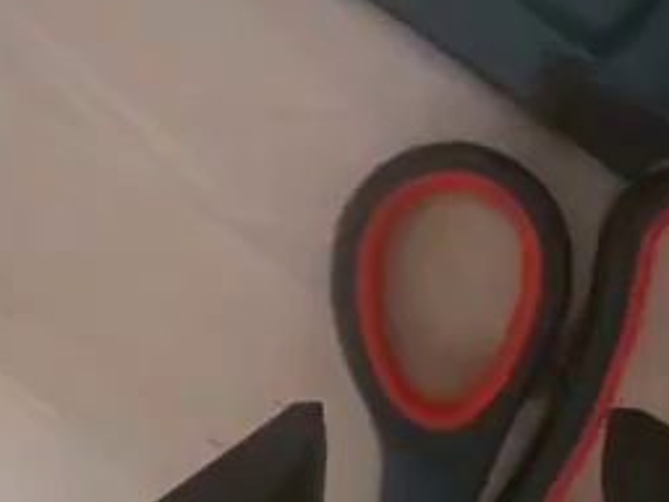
Query: Along the viewing direction, how far away is the red-handled scissors at (547, 356)? Don't guess: give "skip" if it isn't shown.
Result: 136mm
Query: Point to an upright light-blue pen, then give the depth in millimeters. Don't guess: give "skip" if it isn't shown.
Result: skip
Query: From this vantage point, how far off is the spot at (197, 113)?
Result: 152mm
